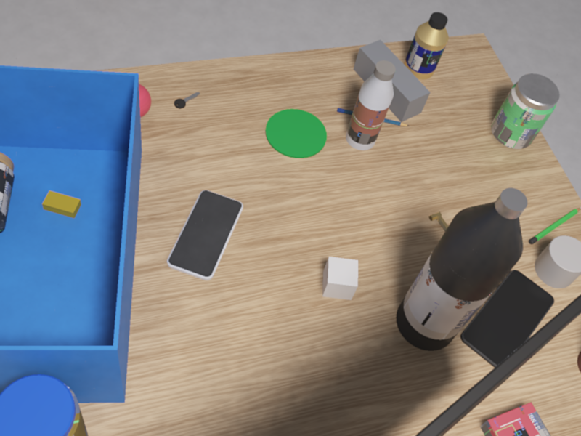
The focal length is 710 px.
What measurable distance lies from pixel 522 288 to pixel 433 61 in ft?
1.430

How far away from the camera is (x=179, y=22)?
227.7 cm

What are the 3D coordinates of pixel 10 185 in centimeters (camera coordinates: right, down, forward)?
(-38.9, -4.5, 98.6)

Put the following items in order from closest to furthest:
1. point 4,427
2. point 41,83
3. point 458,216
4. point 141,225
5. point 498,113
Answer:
point 4,427, point 458,216, point 41,83, point 141,225, point 498,113

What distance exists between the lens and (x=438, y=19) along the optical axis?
3.940 feet

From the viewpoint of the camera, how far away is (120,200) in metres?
1.049

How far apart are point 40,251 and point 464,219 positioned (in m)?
0.574

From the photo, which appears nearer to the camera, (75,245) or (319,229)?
(75,245)

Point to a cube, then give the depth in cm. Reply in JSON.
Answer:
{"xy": [340, 278], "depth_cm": 98.6}

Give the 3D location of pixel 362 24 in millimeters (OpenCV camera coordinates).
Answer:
(241, -653, 2399)

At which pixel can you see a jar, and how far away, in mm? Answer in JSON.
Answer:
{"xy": [525, 110], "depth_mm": 1147}

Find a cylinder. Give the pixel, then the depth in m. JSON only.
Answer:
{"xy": [560, 262], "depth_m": 1.041}

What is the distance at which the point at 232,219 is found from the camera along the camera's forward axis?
1.053 m

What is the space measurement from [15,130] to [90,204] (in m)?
0.156

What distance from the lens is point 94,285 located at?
969mm

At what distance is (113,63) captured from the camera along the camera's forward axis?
7.019 feet

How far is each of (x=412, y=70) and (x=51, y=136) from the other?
63.1 centimetres

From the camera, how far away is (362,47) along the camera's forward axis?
48.52 inches

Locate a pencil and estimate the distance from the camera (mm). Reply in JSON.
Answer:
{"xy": [553, 226], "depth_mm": 1135}

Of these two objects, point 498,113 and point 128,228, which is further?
point 498,113

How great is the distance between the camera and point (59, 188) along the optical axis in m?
1.045
